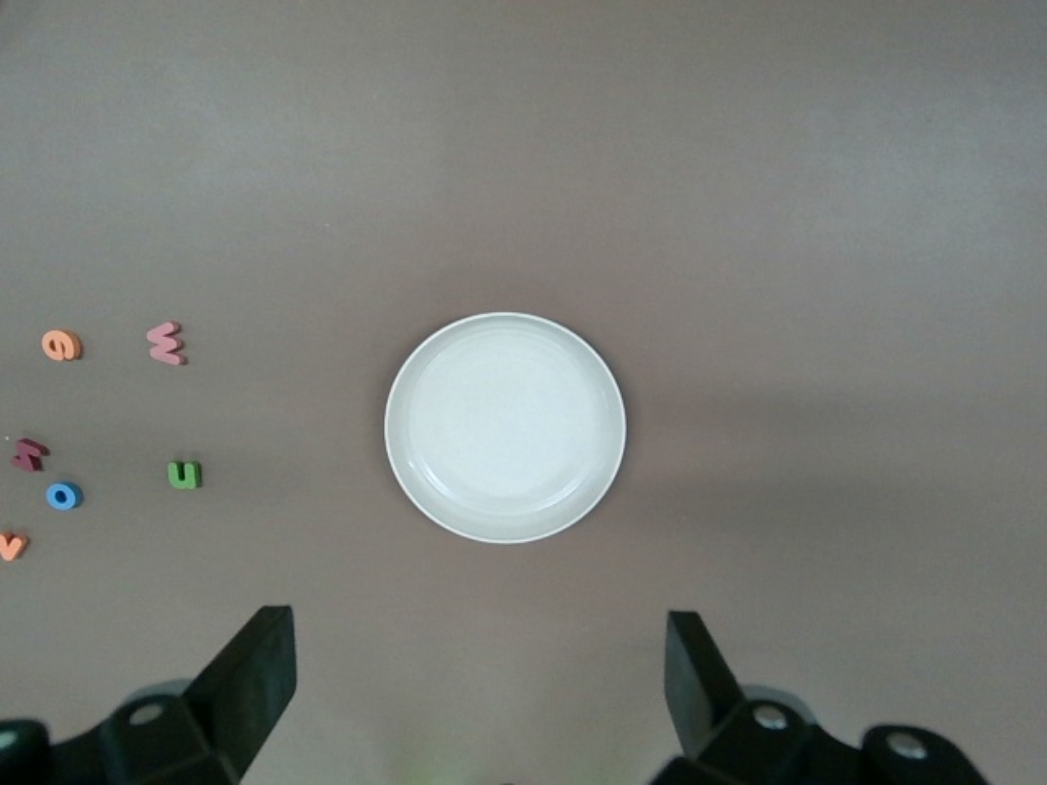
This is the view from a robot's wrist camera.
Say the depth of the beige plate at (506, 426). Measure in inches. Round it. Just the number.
21
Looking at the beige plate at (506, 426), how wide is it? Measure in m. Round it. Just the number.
0.20
